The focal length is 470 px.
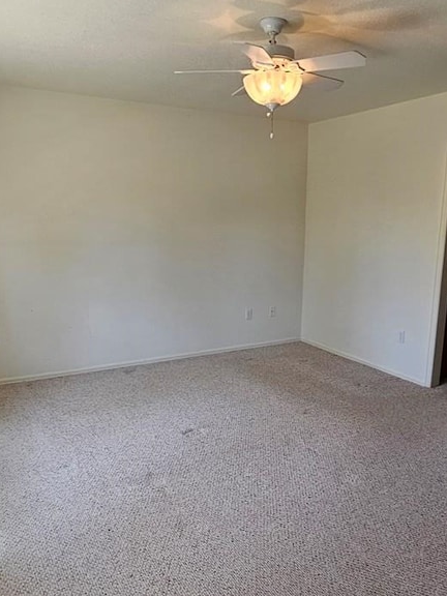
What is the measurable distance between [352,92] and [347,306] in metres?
2.06

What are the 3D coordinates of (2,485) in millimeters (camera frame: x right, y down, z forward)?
(-1231, 1057, 2618)

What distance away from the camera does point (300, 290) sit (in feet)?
17.9

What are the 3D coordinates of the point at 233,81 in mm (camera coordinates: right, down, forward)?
(83, -1584, 3570)

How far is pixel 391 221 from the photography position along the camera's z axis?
4288 millimetres

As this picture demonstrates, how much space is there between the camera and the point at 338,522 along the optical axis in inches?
87.5

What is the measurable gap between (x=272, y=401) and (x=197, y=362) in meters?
1.24

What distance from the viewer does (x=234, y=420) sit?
340cm

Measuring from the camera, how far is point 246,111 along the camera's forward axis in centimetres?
462

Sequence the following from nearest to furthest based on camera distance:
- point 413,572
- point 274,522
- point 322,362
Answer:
point 413,572 → point 274,522 → point 322,362

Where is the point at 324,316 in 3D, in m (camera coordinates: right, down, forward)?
(1.15, 0.21, 5.20)

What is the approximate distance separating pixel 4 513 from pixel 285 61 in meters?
2.63

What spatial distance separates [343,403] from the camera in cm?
370

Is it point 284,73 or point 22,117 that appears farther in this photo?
point 22,117

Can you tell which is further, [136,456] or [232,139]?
[232,139]

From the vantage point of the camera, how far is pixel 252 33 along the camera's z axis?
2628 millimetres

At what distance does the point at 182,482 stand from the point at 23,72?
3060 millimetres

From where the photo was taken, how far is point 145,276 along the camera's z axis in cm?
463

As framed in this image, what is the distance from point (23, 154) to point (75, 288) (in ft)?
3.83

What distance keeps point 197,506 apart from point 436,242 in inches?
115

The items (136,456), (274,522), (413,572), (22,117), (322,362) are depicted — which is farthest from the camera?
(322,362)

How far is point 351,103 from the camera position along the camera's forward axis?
4189 mm
